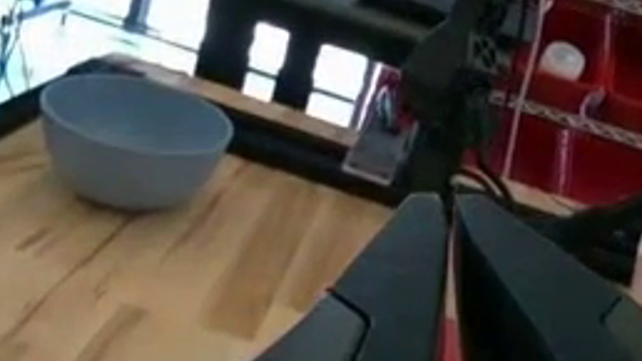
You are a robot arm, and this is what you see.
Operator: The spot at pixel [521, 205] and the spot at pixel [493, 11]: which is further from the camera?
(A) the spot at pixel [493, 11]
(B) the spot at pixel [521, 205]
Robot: B
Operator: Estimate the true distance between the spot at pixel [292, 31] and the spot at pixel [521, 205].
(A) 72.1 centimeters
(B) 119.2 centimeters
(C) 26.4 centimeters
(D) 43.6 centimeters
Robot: D
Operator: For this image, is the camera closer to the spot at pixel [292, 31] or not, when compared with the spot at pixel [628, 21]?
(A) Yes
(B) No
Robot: A
